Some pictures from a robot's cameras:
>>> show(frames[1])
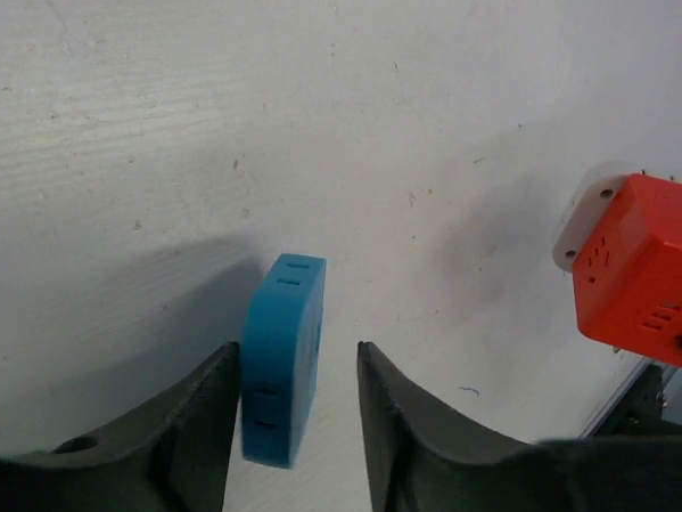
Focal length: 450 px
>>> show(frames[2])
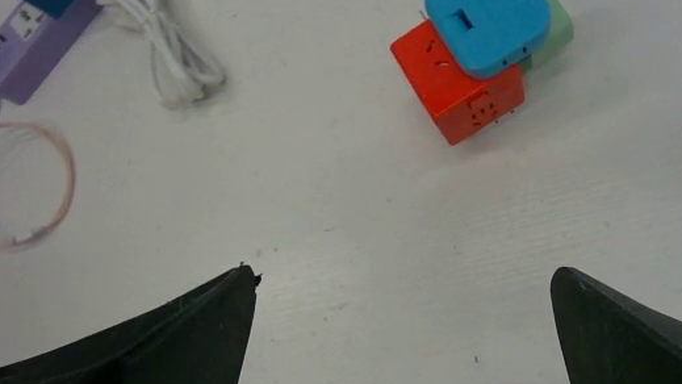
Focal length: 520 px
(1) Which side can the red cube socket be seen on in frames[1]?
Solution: Right
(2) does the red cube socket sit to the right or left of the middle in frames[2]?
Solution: Right
